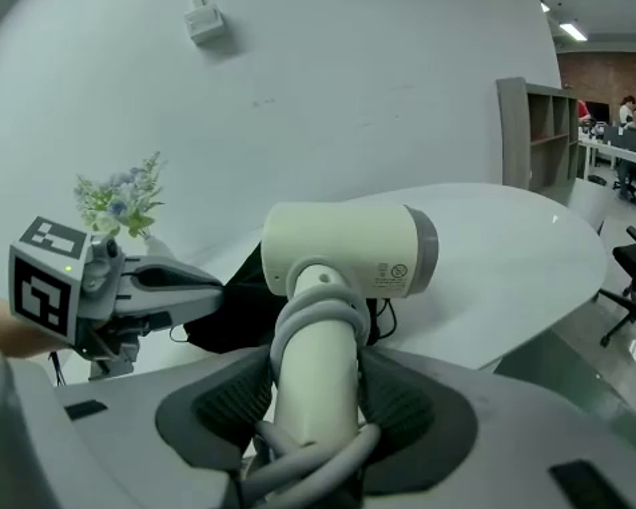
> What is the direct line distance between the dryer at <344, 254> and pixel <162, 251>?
About 53.9 centimetres apart.
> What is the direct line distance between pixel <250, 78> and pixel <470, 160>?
About 85.2 centimetres apart.
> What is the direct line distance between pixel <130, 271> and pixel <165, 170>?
About 45.5 centimetres apart.
